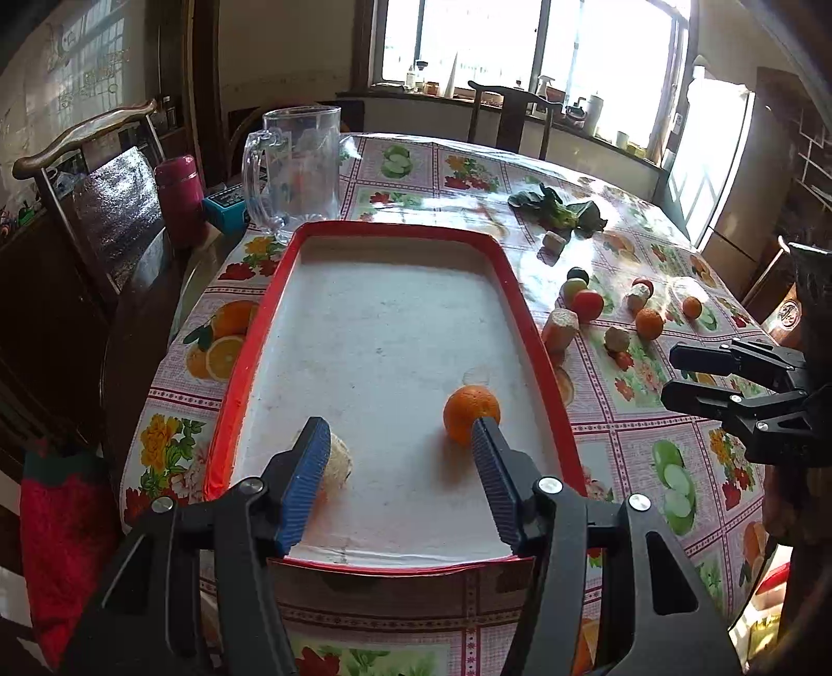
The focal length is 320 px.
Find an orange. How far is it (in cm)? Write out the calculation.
Position in the image: (472, 402)
Edge pixels: (445, 429), (493, 395)
Apparent span = √((493 - 445)² + (429 - 395)²) = 59 px
Real span ≈ 3.5 cm
Depth = focal length · real span / apparent span = 320 · 3.5 / 59 = 19.0 cm
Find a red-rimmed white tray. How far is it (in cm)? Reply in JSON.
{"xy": [374, 320], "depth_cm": 26.0}
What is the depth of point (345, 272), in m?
0.30
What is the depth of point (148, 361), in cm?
23.8
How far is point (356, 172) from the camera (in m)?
0.43
